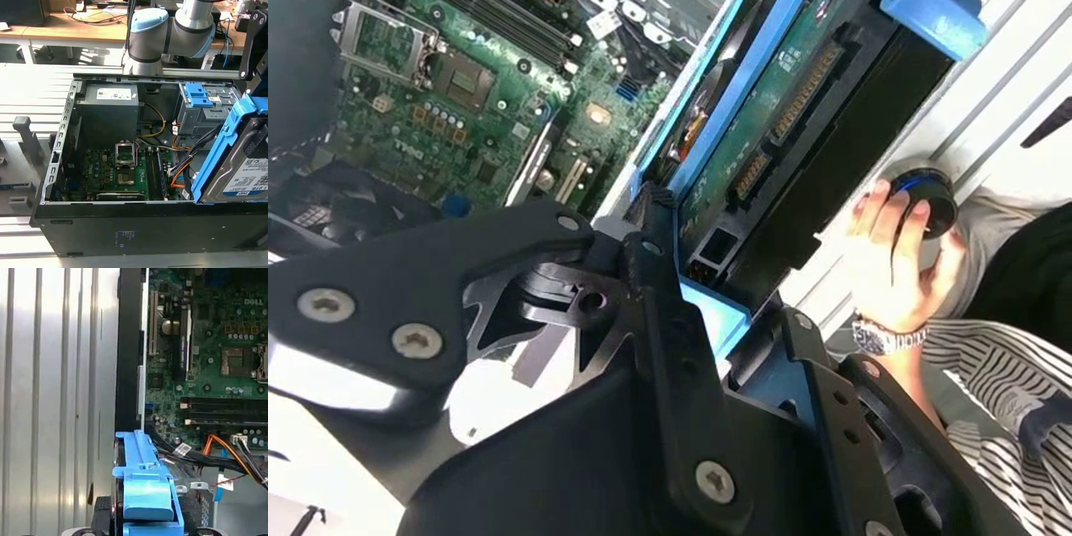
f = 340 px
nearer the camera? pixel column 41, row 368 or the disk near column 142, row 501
the disk near column 142, row 501
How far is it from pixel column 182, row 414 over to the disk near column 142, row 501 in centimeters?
33.7 centimeters
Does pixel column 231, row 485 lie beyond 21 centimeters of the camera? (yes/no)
yes
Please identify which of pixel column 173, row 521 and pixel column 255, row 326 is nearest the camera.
pixel column 173, row 521
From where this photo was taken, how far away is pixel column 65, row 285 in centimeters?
46.4 centimeters
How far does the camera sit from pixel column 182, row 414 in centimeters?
45.1 centimeters
